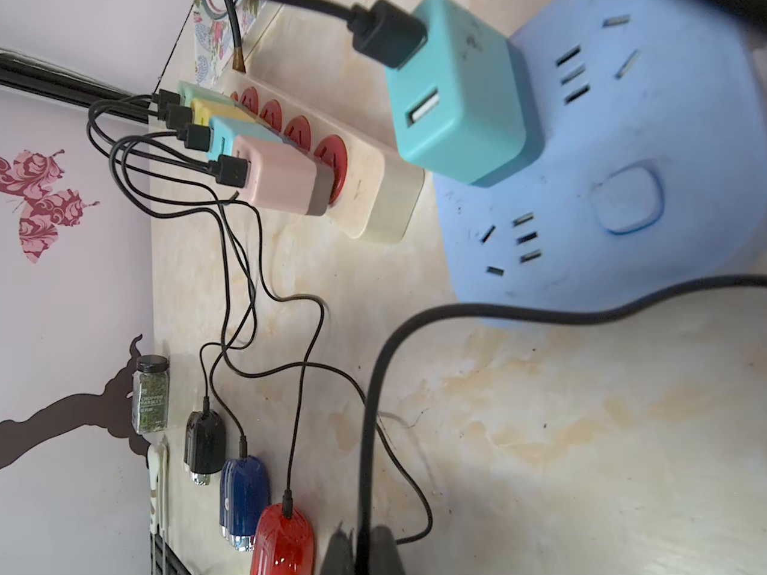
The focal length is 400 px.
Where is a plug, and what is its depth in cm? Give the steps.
Position in the image: (287, 178)
Opposite edges: (248, 170), (332, 186)
Apparent span = √((332 - 248)² + (186 - 170)²) = 86 px
Actual span ≈ 4.6 cm
Distance from the camera = focal length · actual span / apparent span = 400 · 4.6 / 86 = 21.4 cm
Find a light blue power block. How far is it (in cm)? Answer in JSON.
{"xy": [468, 131], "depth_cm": 11.5}
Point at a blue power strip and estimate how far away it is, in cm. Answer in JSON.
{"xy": [644, 204], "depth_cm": 11.2}
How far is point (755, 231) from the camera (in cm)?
9.9
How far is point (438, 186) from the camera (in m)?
0.175
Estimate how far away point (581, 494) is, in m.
0.158
